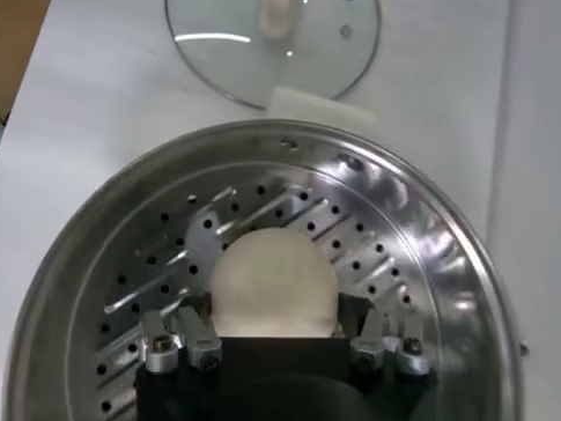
Give me the range from the camera to the bun located at (272, 285). [centimeters] A rough figure will do. 22 centimeters or so.
Give me the range from the camera to the spot at (14, 60). [centimeters] A rough figure will do. 117 centimeters or so.
Give me the range from the camera to the spot at (105, 106). [centimeters] A rough figure will do. 43 centimeters or so.
Give me the range from the camera to the spot at (119, 326). [centimeters] A rough figure will do. 26 centimeters or so.
Give me the range from the camera to the spot at (385, 17). [centimeters] A rough figure will do. 53 centimeters or so.
Give me the range from the camera to the spot at (179, 230). [centimeters] A rough figure will do. 28 centimeters or so.
How distant is the bun located at (272, 285) from the spot at (492, 286) (centimeters)? A rough figure will do. The distance is about 14 centimeters.
